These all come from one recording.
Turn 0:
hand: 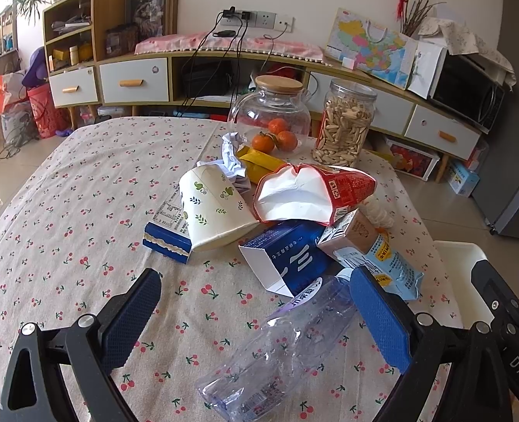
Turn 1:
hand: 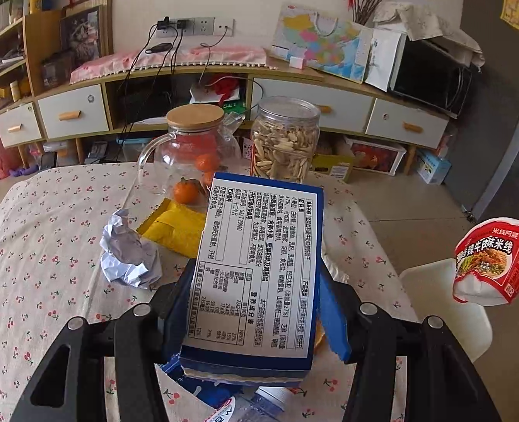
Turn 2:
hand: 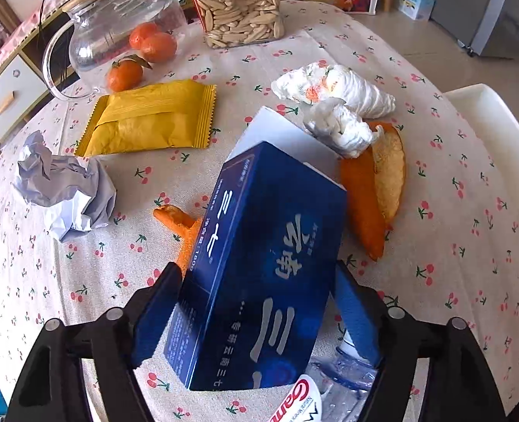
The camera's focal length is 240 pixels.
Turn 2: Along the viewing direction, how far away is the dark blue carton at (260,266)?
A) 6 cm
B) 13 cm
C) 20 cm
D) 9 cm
D
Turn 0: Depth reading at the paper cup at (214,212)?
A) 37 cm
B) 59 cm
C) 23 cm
C
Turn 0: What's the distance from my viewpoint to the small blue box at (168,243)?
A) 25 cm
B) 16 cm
A
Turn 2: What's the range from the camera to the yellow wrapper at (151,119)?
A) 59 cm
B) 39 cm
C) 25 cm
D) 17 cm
D
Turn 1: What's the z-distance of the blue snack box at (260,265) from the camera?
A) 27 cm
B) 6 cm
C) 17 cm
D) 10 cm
D
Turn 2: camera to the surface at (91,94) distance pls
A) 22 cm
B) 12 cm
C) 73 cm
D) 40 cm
A
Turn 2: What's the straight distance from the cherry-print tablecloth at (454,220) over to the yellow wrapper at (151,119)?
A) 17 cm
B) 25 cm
B
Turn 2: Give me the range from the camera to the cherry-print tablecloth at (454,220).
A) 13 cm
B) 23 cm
A
